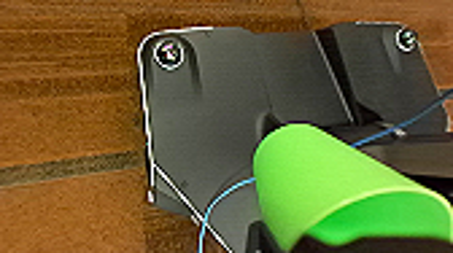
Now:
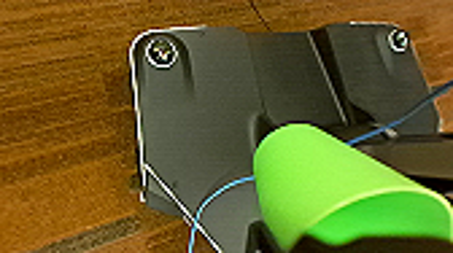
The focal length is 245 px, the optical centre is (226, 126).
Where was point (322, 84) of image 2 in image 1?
[328, 84]
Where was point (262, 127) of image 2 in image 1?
[270, 127]
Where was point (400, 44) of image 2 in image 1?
[406, 44]
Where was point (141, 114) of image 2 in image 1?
[149, 114]
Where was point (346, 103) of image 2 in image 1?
[354, 103]
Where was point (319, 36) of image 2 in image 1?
[325, 36]
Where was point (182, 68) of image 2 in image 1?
[189, 68]
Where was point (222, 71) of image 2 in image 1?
[229, 71]
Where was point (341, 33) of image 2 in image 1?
[347, 33]
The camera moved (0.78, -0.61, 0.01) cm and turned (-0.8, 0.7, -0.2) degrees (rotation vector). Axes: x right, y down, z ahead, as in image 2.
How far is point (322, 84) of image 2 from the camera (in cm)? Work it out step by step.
Same point in image 1: (328, 84)
Lens distortion: small
Without the rotation = (328, 84) rotated by (0.8, -0.7, 0.2) degrees = (325, 81)
Disparity in x = 325 − 322 = 3 px, too small to triangulate
Depth by eye ≈ 54.9 cm
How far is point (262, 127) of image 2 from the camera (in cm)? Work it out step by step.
Same point in image 1: (270, 127)
Lens distortion: small
Without the rotation = (270, 127) rotated by (0.8, -0.7, 0.2) degrees = (267, 124)
Disparity in x = 267 − 262 = 5 px, too small to triangulate
Depth by eye ≈ 44.5 cm
